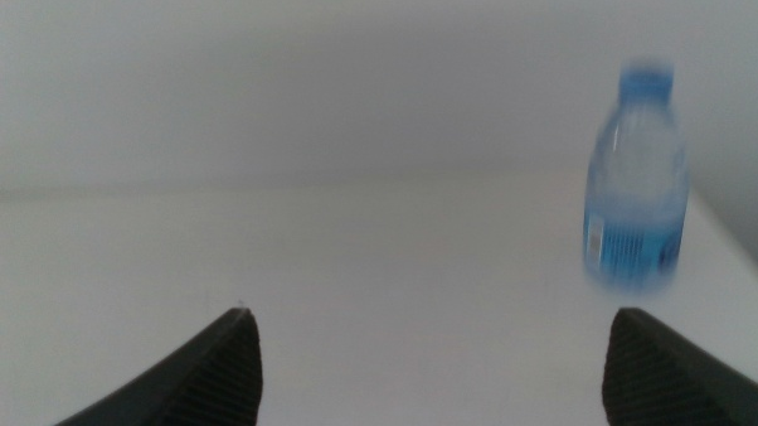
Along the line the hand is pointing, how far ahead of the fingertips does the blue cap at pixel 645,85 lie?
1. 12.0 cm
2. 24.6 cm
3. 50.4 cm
2
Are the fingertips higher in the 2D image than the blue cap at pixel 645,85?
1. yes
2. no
2
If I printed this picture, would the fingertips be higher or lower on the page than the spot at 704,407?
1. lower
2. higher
2
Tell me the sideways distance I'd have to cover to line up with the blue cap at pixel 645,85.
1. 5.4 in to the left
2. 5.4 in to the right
2
